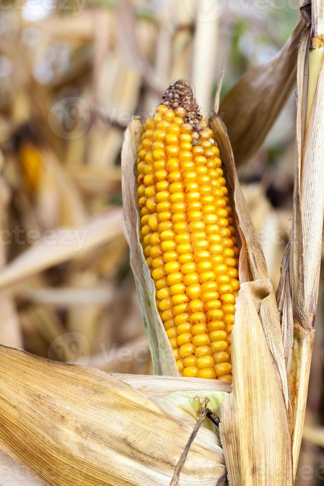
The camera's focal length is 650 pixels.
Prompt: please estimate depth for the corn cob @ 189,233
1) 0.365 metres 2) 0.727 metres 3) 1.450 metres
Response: 1) 0.365 metres

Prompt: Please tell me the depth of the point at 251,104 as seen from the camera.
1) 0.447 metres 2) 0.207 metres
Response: 1) 0.447 metres

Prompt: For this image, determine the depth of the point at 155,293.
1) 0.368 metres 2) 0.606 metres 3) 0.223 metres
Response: 1) 0.368 metres

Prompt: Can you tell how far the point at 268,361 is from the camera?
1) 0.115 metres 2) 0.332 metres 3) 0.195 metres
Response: 2) 0.332 metres

